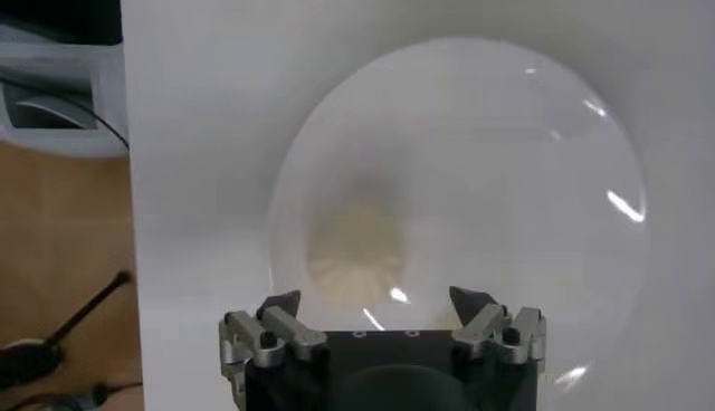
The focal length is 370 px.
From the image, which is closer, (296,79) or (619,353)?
(296,79)

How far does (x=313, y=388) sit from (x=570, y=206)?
275 mm

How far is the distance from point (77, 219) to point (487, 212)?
1091 millimetres

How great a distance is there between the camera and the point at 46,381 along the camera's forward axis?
1.003 m

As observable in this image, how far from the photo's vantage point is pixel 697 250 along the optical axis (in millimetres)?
337

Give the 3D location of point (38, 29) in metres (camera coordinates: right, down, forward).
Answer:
(-0.584, -0.332, 0.663)

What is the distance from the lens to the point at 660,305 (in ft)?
1.113

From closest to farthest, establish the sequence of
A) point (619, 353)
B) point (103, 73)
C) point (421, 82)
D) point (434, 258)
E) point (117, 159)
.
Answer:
point (421, 82) → point (434, 258) → point (619, 353) → point (103, 73) → point (117, 159)

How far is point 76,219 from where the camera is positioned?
97.5 cm

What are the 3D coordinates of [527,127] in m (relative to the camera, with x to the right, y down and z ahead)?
(0.138, -0.070, 0.302)

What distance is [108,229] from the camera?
0.984 metres

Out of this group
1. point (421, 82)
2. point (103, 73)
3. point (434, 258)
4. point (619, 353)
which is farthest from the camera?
point (103, 73)

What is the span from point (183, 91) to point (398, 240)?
0.683 ft

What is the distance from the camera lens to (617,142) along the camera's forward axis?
0.299m

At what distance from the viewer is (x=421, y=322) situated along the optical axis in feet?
1.037

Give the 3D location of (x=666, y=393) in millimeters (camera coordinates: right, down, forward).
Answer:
(293, 174, 350)

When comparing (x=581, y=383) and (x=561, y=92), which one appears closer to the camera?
(x=561, y=92)

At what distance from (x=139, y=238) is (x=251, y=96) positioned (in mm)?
145

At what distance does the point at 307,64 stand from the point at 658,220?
33.8cm

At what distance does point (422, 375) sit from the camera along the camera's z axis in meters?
0.134

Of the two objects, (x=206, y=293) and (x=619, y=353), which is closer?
(x=206, y=293)

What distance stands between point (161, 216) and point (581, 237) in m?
0.352

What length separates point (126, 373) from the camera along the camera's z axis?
3.342 ft
